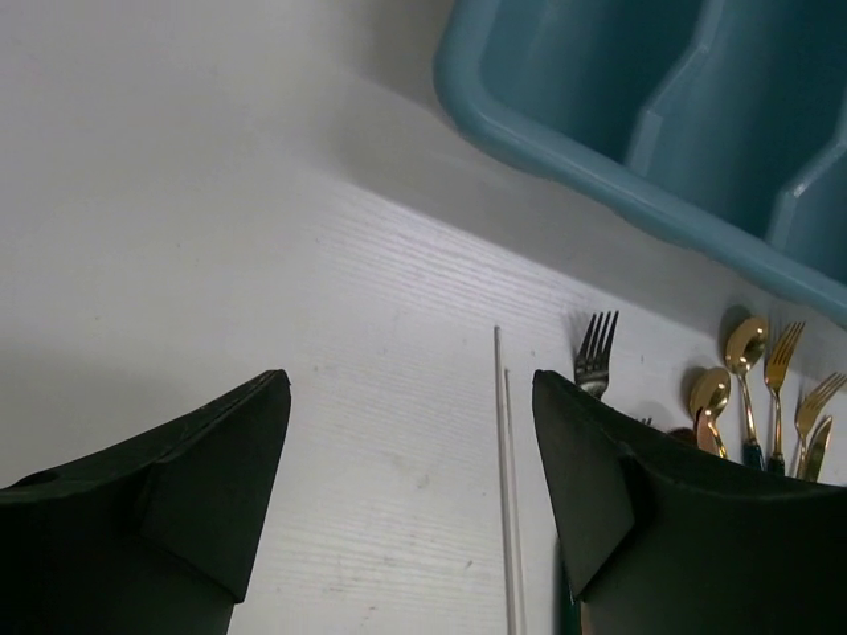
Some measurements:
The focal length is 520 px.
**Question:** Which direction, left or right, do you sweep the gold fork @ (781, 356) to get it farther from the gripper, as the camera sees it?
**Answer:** Right.

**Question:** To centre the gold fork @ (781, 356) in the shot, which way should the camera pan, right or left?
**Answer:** Right.

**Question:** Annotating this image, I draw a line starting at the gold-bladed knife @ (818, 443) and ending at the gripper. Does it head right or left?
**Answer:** Left.

